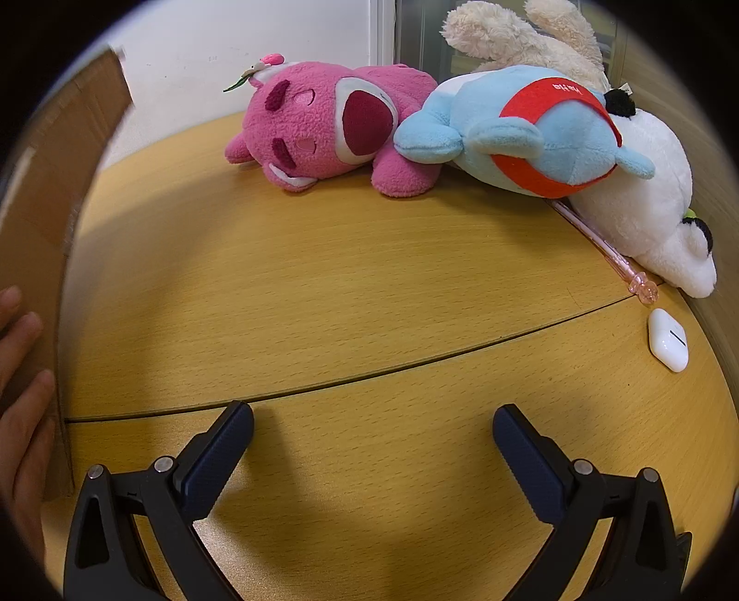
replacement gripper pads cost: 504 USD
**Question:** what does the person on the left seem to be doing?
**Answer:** They seem to be holding a brown cardboard piece or box at the edge of the table.

**Question:** Camera-to-pink plush bear at (323, 129) range?
**Answer:** 15.6 centimetres.

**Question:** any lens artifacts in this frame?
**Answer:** Yes, there's strong fisheye distortion with dark rounded corners.

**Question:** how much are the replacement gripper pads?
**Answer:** The replacement gripper pads cost 504 USD.

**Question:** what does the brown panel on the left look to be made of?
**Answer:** cardboard

**Question:** Taking depth into account, what's the distance between the spot at (246, 418) and the pink plush bear at (323, 129)?
**Answer:** 17.5 centimetres.

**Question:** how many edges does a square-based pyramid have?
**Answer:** eight edges

**Question:** The pink pen at (600, 244) — depth?
**Answer:** 16.7 centimetres.

